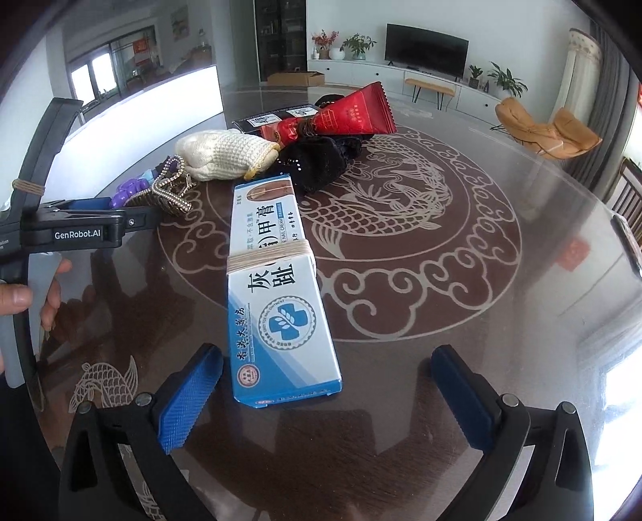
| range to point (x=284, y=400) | 87 mm |
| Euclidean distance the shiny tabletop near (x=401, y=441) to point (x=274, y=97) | 574 mm |
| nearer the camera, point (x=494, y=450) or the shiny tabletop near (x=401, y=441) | point (x=494, y=450) |
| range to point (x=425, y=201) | 189 mm |
